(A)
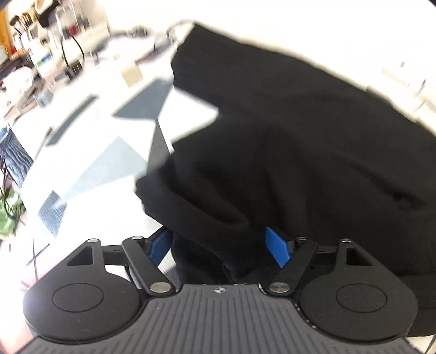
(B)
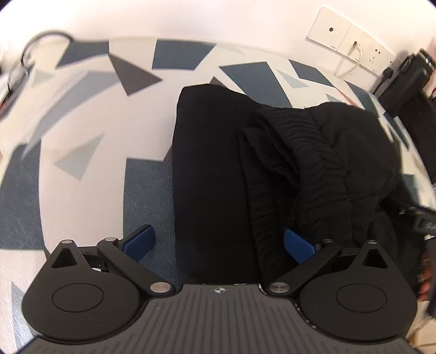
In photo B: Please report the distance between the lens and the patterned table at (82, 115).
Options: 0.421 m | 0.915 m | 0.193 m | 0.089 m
0.193 m

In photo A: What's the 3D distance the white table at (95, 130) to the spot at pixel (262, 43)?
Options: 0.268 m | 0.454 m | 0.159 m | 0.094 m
0.454 m

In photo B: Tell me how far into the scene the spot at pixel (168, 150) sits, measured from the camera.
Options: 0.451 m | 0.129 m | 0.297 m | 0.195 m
0.195 m

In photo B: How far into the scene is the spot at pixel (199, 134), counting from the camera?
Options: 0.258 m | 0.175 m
0.175 m

